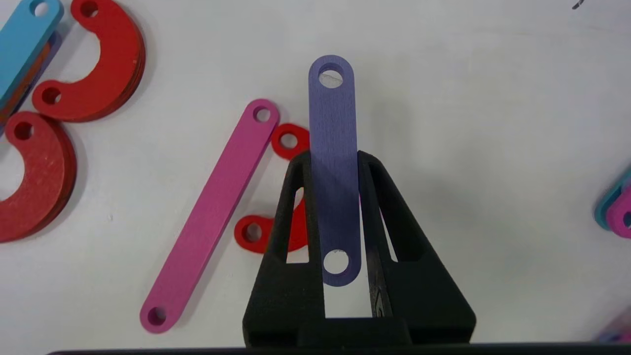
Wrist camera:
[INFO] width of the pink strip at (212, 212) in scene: 20 millimeters
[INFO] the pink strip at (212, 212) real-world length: 130 millimeters
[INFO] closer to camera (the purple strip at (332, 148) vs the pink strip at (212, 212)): the purple strip
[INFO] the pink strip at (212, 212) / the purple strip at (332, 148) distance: 78 millimeters
